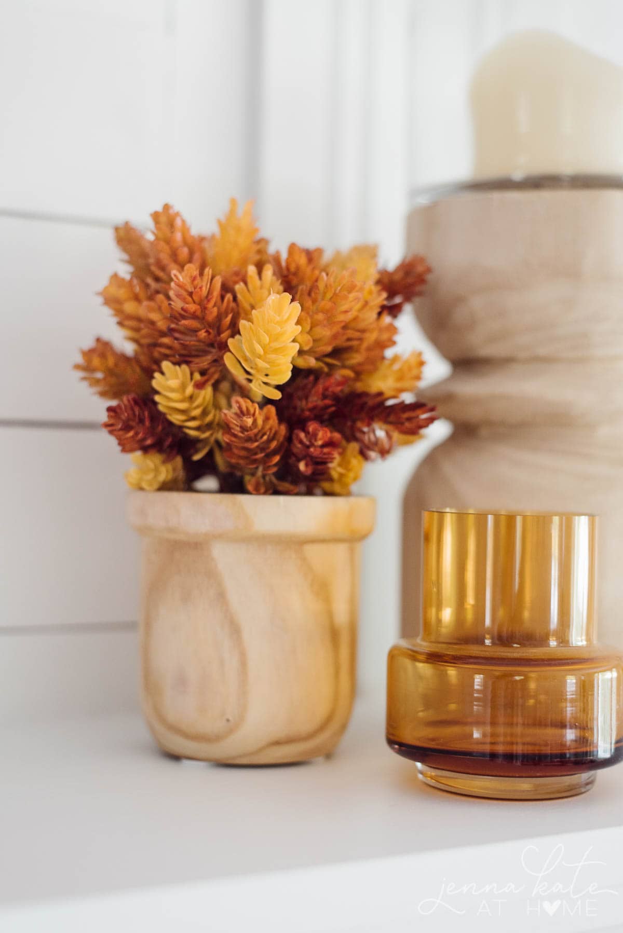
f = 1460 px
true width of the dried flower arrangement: 12.4cm.
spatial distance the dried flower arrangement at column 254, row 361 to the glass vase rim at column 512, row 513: 11.0cm.
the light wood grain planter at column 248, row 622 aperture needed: 10.4cm.
